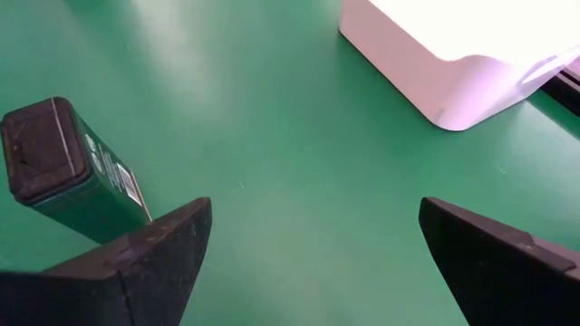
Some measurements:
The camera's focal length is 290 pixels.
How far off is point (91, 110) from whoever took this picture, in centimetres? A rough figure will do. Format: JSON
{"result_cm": 26}
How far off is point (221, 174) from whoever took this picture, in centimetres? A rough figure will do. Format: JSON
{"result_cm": 23}
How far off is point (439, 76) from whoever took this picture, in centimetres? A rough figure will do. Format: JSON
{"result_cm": 23}
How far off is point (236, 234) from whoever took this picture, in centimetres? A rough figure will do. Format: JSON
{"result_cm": 21}
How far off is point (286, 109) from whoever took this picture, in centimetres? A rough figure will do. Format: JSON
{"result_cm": 27}
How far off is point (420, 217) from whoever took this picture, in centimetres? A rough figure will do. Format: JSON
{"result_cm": 11}
